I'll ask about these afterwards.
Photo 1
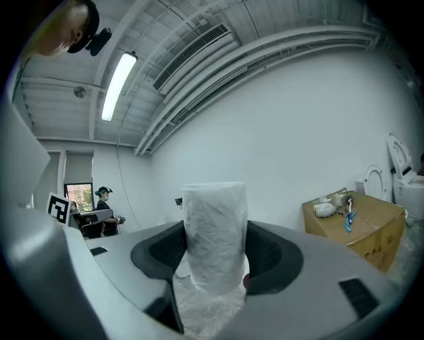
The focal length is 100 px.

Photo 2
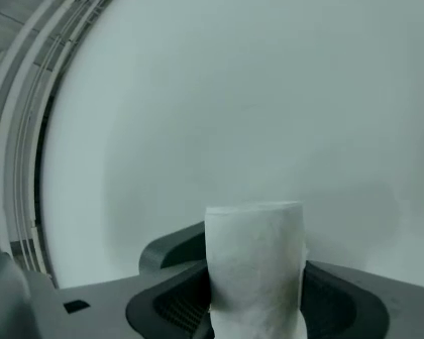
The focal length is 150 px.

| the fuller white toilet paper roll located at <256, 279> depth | 6 centimeters |
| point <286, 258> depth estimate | 6 centimeters |
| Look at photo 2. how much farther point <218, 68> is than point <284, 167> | 5 centimeters |
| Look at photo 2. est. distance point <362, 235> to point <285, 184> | 11 centimeters |
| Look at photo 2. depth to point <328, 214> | 12 centimeters |
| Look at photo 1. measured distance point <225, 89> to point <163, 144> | 198 centimeters |
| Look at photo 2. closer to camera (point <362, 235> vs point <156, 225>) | point <362, 235> |
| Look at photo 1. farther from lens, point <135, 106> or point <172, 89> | point <135, 106> |
